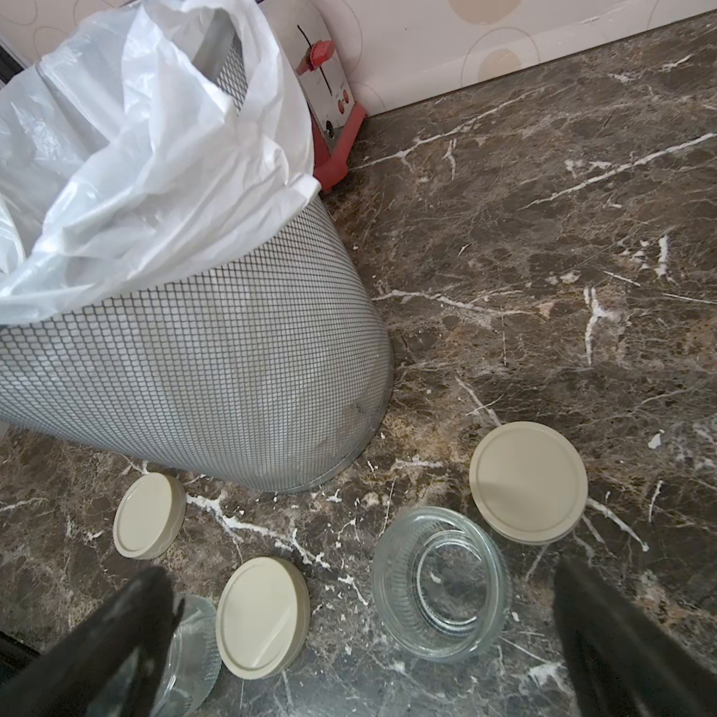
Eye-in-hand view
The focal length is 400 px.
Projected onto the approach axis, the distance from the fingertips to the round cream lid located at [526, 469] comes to 0.164 meters.
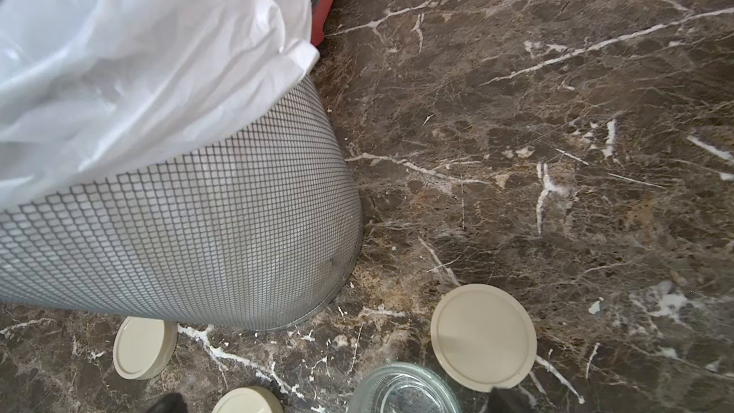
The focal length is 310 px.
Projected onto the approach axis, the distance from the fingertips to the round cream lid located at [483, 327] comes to 0.134 meters.
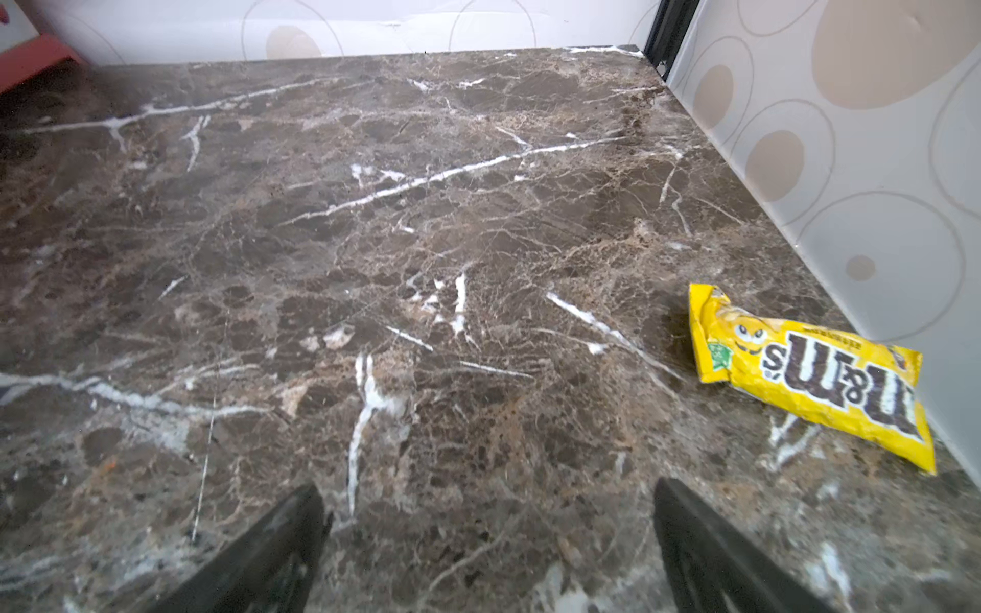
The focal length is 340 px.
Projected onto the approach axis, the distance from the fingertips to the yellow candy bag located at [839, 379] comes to 0.071 meters.
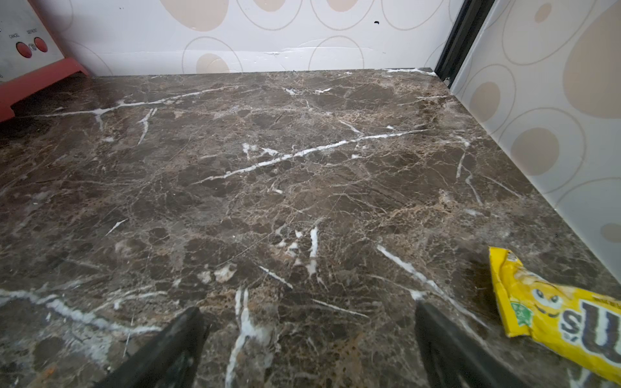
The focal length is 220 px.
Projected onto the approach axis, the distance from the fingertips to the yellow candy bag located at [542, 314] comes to 0.027 meters.
